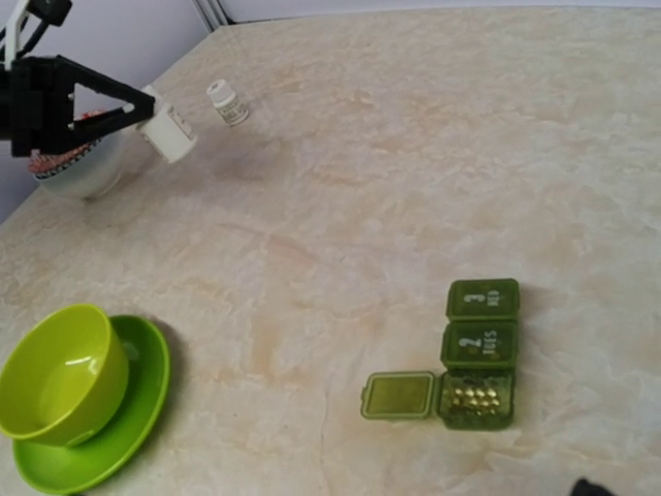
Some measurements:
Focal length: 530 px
closer to camera (the spot at pixel (373, 470) vs the spot at pixel (281, 323)) = spot at pixel (373, 470)
the spot at pixel (475, 281) or the spot at pixel (574, 35) in front = spot at pixel (475, 281)
camera depth of the spot at pixel (266, 385) (cm) = 34
